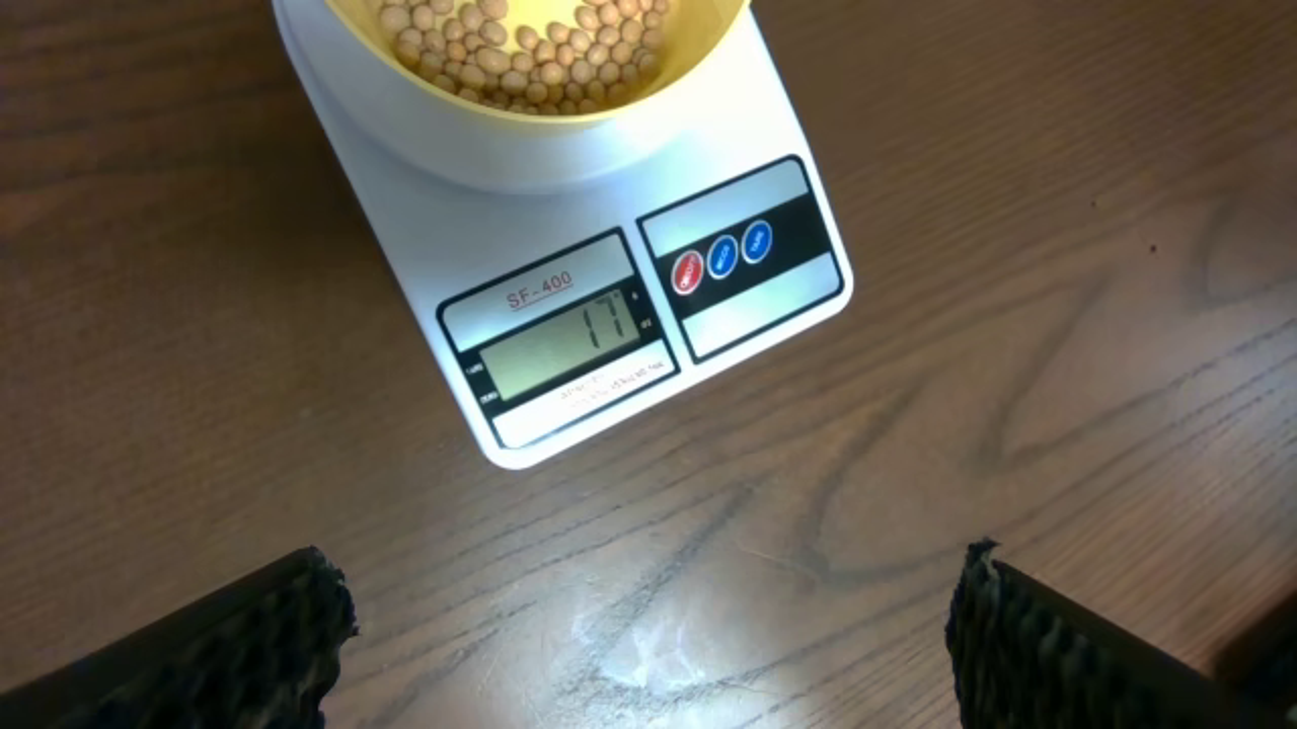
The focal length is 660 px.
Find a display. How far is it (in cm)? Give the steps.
Pixel: (592, 331)
Edge pixels: (490, 377), (628, 313)
Span in the image = sqrt((628 - 490)^2 + (377 - 313)^2) = 152 px
Physical span ≈ 5.1 cm
Depth = focal length * physical span / span in the image = 660 * 5.1 / 152 = 22.1 cm
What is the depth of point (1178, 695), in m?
0.06
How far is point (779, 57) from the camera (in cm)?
26.2
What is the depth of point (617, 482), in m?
0.24
